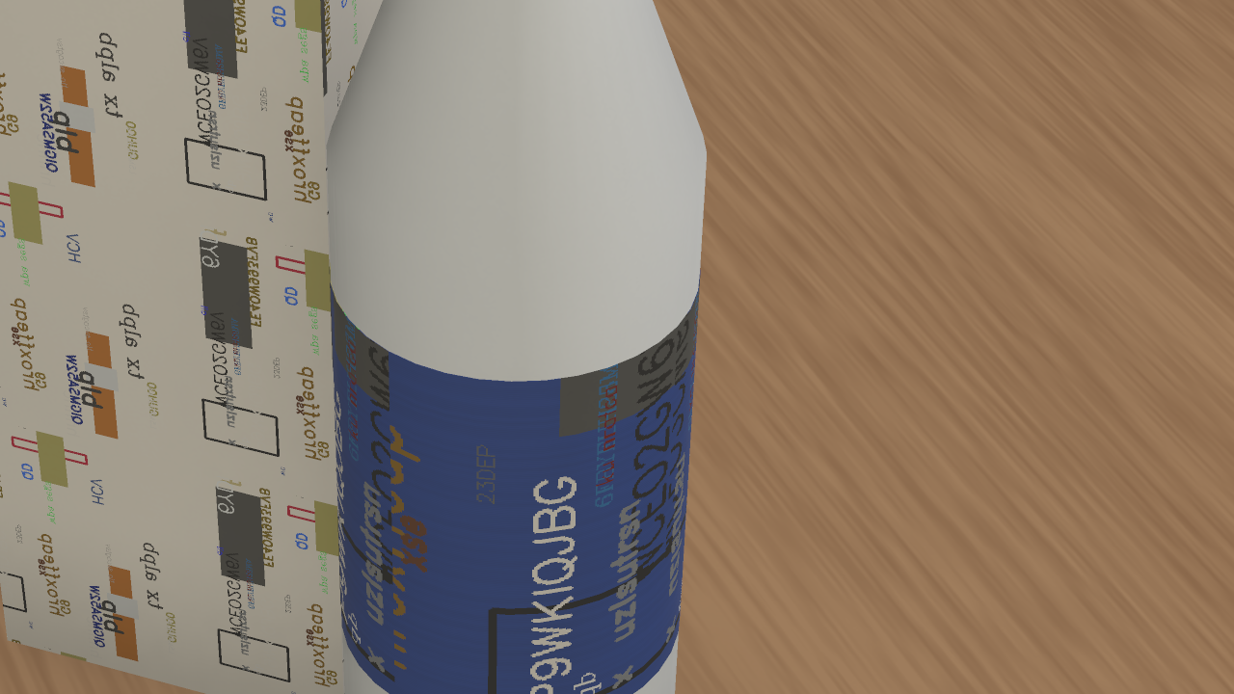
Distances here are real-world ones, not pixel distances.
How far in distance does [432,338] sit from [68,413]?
104 millimetres

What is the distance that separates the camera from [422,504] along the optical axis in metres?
0.483

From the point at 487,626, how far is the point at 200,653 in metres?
0.090

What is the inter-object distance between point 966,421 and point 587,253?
210 millimetres

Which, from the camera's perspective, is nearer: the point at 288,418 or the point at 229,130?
the point at 229,130

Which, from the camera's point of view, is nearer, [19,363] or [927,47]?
[19,363]

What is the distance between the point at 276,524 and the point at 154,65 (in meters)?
0.094

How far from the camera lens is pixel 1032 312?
67.5cm

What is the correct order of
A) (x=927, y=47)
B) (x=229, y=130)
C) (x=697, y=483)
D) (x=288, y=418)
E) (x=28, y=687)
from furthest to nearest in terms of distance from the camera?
1. (x=927, y=47)
2. (x=697, y=483)
3. (x=28, y=687)
4. (x=288, y=418)
5. (x=229, y=130)

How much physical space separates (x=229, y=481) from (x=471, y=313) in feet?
0.312

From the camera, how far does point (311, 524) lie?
533mm

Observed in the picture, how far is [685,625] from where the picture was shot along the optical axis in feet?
1.934

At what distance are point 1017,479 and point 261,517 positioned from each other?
0.570ft

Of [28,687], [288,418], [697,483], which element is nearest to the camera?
[288,418]

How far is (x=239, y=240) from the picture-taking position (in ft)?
1.640

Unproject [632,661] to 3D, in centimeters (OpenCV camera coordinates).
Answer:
(0.3, 5.4, 51.1)

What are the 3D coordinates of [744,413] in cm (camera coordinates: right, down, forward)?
(2.7, 1.4, 64.3)

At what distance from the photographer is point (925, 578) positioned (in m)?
0.603

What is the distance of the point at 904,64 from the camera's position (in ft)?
2.484

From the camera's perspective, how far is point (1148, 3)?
30.90 inches

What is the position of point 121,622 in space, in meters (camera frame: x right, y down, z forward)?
(-0.093, 0.052, 0.565)

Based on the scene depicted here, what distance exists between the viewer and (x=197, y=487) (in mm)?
537
